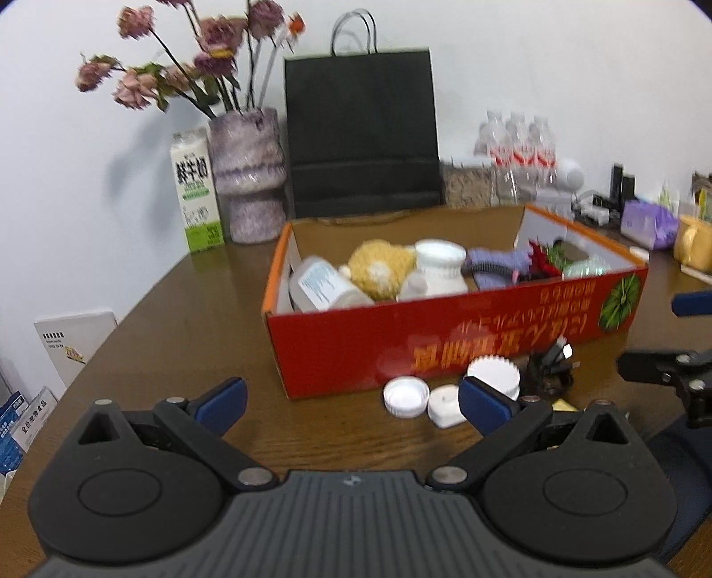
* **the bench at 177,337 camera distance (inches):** 12.4
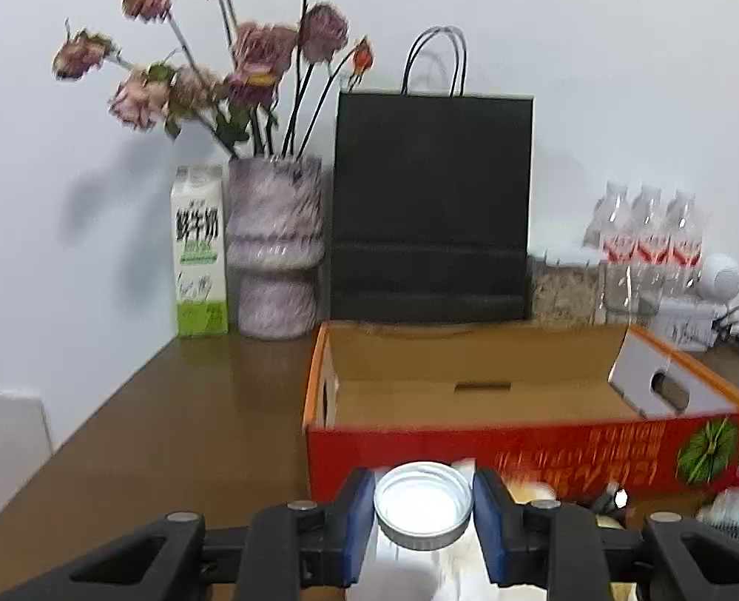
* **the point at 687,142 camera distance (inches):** 30.1
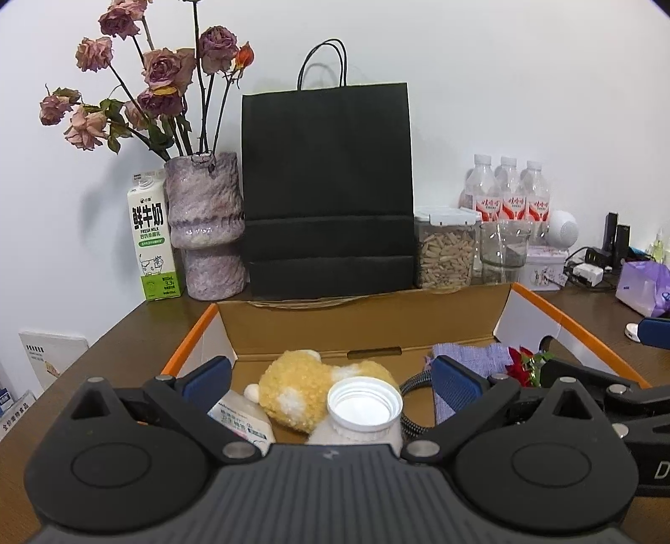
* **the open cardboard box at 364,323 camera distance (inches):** 12.7
